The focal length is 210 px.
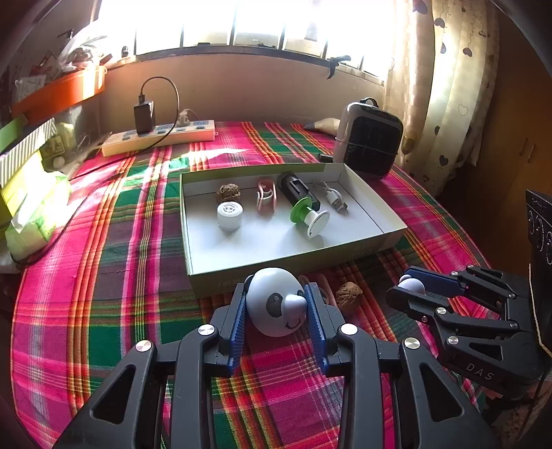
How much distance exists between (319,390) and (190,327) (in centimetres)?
11.1

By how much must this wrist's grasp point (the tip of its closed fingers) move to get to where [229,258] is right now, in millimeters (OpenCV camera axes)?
(-43, -12, 67)

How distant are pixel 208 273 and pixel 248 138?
0.367 metres

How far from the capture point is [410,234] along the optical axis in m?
0.273

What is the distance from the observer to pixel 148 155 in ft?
1.080

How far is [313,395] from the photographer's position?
122 millimetres

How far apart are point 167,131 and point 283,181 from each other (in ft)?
0.919

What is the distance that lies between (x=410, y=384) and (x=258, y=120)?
660mm

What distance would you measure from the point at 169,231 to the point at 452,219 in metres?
0.511

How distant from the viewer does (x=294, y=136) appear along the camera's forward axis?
1.542 ft

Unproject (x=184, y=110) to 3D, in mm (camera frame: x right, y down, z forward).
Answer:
(-205, -277, 384)

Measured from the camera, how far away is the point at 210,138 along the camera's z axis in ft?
1.270

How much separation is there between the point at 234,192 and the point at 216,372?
0.195 m

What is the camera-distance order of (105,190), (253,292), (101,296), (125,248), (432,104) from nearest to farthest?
(253,292) → (101,296) → (125,248) → (105,190) → (432,104)

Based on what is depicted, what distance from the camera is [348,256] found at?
0.682 feet

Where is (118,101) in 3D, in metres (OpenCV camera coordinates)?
(-0.438, -0.371, 0.381)

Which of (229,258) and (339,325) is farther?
(229,258)

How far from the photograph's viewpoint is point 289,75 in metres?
0.490

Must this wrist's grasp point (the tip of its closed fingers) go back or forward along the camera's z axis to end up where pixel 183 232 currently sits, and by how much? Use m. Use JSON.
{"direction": "forward", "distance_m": 0.040}

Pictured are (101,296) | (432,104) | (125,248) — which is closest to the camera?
(101,296)

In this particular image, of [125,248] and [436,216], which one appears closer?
[125,248]

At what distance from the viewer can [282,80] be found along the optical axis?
498mm

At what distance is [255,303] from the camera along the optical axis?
0.341 ft

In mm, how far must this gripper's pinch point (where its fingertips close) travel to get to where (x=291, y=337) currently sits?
54

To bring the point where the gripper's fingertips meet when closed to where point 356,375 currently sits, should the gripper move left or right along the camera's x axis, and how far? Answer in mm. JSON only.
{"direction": "right", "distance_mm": 26}

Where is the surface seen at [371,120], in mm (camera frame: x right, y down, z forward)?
(156, -187, 285)

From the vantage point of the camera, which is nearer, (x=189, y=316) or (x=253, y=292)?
(x=253, y=292)
